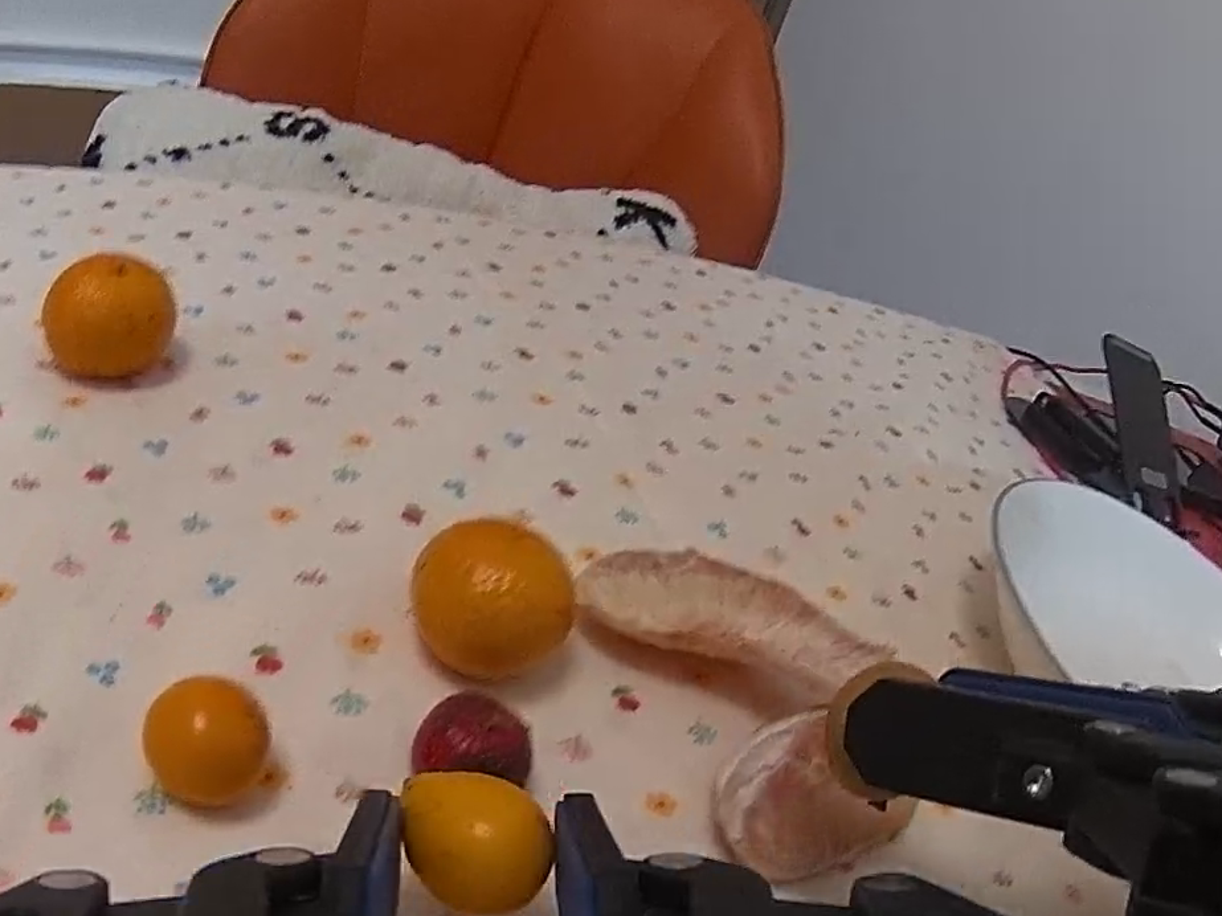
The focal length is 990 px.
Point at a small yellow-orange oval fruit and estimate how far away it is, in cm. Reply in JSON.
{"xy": [477, 843], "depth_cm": 14.7}
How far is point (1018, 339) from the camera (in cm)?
112.3
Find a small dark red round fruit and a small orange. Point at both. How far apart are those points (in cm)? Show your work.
Small dark red round fruit: at (473, 736), depth ≈ 19.9 cm
Small orange: at (204, 739), depth ≈ 17.9 cm
Offset in the image plane ≈ 5.0 cm
Depth offset = 19.9 − 17.9 = 2.0 cm
Distance = √(offset in the image plane² + depth offset²) = √(5.0² + 2.0²) = 5.4 cm
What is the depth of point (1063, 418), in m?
0.499
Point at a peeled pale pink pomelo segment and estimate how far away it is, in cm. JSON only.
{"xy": [727, 617], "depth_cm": 24.0}
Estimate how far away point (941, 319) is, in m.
1.256
